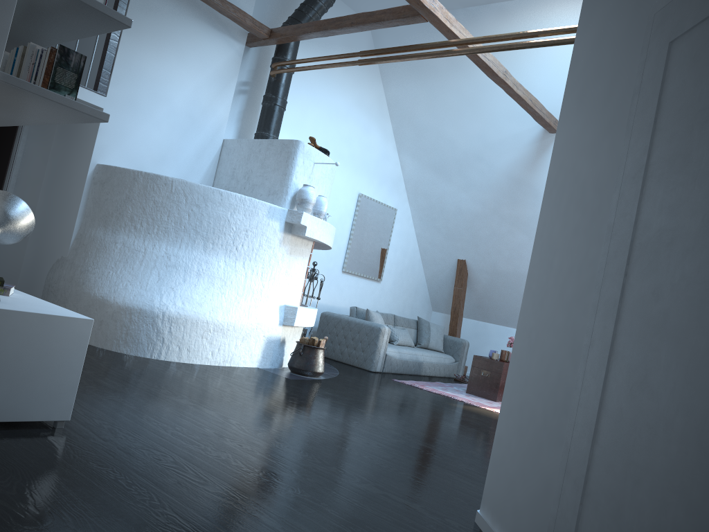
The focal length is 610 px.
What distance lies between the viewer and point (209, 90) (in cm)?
670

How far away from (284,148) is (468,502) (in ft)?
13.9

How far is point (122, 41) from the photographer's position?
589 centimetres

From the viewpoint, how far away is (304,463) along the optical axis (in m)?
3.06

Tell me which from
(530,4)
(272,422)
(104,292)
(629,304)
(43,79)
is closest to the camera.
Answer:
(629,304)

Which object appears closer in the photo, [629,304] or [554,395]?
[629,304]

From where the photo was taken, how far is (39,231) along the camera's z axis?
245 inches

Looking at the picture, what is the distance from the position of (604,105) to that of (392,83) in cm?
703

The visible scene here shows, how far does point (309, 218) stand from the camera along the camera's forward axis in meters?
6.18

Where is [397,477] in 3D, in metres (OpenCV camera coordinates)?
(0.22, 1.09, 3.17)

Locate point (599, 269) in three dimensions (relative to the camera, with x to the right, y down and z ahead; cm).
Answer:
(84, 1, 210)

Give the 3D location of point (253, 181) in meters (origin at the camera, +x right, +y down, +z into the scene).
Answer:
(-1.06, -0.90, 6.49)

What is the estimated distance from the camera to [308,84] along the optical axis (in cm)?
806

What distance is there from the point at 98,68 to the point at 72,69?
3.52m

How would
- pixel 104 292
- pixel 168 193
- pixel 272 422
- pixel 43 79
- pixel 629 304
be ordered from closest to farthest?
pixel 629 304
pixel 43 79
pixel 272 422
pixel 104 292
pixel 168 193

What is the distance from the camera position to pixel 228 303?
18.5ft

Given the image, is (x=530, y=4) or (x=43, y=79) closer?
(x=43, y=79)

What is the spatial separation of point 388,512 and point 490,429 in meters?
2.97

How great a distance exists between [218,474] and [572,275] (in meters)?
1.67

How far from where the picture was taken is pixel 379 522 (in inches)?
96.6

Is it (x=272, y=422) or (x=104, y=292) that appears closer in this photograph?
(x=272, y=422)

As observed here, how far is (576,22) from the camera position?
706 cm

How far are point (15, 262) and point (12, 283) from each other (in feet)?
0.73
